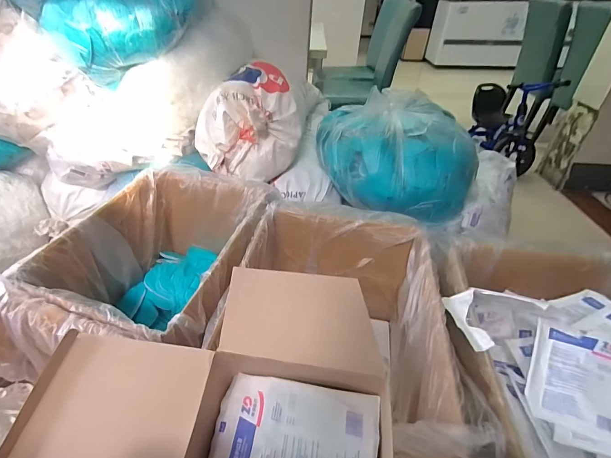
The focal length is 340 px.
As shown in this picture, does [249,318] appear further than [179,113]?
No

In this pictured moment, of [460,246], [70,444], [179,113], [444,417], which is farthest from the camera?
[179,113]

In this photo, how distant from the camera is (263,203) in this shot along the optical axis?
0.99m

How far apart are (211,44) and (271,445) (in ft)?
4.87

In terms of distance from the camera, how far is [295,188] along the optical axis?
4.809ft

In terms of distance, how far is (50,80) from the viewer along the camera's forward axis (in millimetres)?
1194

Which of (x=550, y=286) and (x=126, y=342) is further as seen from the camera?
(x=550, y=286)

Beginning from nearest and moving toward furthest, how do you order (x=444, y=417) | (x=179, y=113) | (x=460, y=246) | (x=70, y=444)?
(x=70, y=444) < (x=444, y=417) < (x=460, y=246) < (x=179, y=113)

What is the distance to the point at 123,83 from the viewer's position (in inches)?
51.72

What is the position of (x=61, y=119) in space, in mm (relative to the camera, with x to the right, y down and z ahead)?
(-1013, -455, 1316)

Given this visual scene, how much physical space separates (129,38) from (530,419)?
1498 mm

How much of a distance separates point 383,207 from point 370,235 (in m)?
0.50

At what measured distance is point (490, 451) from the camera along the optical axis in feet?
1.62

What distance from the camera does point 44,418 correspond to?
34.7cm

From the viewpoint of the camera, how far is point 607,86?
2.23 m

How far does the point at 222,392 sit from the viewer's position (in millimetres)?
433

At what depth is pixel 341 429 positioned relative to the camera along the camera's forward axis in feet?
1.30

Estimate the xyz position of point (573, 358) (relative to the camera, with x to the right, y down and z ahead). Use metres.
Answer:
(0.438, 0.214, 0.626)

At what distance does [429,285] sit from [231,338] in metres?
0.53

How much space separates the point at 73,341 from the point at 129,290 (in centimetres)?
71.9

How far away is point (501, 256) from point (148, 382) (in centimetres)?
86.8

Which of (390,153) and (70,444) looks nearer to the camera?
(70,444)

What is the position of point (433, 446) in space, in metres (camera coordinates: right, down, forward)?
(0.175, 0.304, 0.503)
